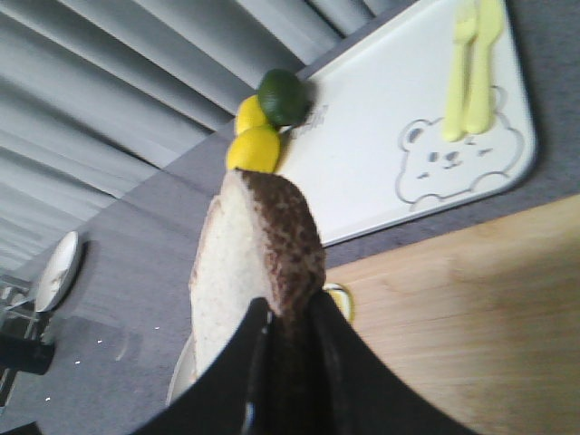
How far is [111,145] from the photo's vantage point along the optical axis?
3.061 feet

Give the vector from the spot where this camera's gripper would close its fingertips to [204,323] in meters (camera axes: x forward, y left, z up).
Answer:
(0.068, 0.037, -0.016)

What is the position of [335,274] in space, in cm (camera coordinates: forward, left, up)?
(41.2, -4.5, -6.2)

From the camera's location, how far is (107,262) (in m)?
0.967

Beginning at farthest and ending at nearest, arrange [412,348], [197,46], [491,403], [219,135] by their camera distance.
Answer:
1. [219,135]
2. [197,46]
3. [412,348]
4. [491,403]

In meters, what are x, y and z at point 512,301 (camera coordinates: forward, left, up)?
(0.284, -0.142, -0.059)

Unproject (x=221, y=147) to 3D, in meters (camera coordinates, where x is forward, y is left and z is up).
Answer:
(0.768, 0.113, 0.103)

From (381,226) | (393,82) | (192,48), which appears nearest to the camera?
(381,226)

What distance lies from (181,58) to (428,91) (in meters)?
0.426

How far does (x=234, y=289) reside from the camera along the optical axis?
0.146m

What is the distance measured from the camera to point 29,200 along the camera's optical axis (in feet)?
3.903

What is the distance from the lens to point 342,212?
1.518 ft

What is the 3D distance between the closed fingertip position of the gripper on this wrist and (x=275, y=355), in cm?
3.4

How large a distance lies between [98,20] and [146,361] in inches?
19.48

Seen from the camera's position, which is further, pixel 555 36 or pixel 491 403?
pixel 555 36

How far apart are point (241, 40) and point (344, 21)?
162mm

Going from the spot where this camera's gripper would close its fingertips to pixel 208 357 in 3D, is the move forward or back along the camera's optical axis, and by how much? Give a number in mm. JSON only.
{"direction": "forward", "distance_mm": 61}

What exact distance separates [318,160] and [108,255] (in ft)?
2.098

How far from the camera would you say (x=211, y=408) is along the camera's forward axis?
0.068 metres

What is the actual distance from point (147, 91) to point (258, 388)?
0.753 metres

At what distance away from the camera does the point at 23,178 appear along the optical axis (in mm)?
1092

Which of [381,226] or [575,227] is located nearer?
[575,227]

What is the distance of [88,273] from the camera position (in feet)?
3.406

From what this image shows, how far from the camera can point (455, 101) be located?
1.313 ft

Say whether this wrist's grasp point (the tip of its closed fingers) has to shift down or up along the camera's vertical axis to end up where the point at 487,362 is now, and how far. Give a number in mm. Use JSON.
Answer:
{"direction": "down", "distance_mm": 64}

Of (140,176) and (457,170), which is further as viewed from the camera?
(140,176)

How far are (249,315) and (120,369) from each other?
68.7 centimetres
